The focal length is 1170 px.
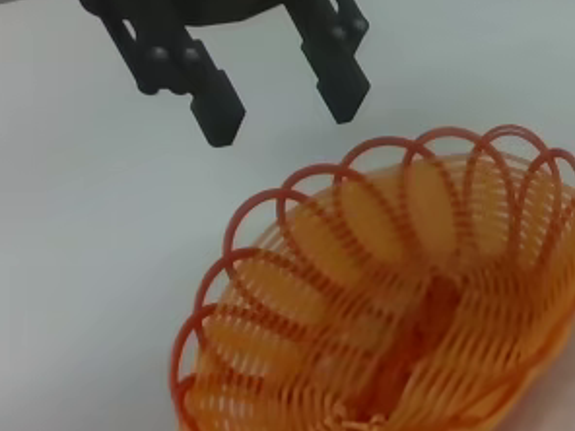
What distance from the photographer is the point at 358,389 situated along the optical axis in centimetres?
40.0

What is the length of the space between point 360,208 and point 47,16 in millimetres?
382

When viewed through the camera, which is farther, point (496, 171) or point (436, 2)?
point (436, 2)

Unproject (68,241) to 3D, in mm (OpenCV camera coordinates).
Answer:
(-93, 11, 523)

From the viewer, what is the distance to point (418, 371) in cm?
39.7

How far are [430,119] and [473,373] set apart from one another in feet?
0.627

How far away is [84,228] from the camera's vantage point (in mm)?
530

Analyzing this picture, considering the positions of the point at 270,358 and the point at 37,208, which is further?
the point at 37,208

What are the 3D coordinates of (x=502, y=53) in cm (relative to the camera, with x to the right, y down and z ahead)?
(11.0, -8.3, 59.5)

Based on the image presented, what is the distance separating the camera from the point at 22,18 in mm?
765

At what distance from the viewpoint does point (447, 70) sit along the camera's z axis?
59.0cm

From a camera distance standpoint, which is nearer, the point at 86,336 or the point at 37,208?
the point at 86,336

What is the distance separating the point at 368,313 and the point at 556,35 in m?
0.240

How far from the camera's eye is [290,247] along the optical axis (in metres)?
0.435

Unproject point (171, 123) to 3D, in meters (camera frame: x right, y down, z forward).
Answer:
(-0.057, -0.046, 0.600)

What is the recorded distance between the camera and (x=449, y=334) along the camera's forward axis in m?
0.410

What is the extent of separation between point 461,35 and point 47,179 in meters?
0.223

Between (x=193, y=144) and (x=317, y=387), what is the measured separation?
20.3 centimetres

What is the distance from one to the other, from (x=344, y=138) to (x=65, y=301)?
0.491 ft

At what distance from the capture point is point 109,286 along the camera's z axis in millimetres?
487

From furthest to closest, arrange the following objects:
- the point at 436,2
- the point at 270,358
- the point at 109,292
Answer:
the point at 436,2
the point at 109,292
the point at 270,358

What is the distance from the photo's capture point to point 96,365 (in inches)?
17.51

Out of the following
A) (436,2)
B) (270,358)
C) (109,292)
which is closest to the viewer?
(270,358)
